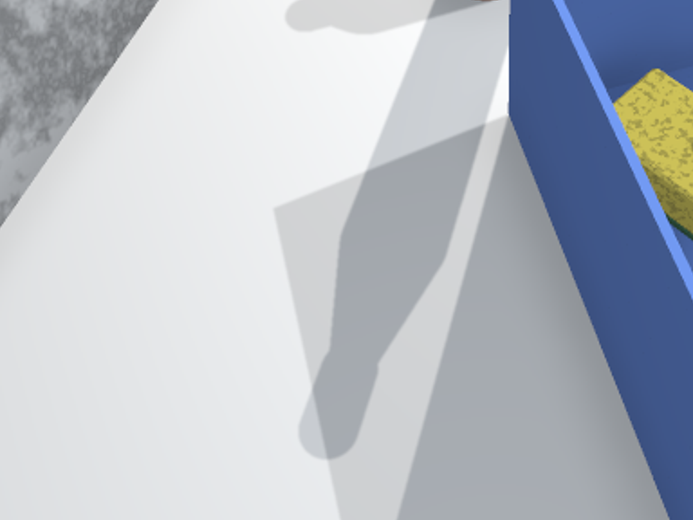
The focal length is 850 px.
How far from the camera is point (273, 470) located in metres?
0.489

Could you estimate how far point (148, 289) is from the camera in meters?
0.559

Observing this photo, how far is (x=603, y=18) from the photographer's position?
50.7 cm

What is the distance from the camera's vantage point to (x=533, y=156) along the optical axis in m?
0.533
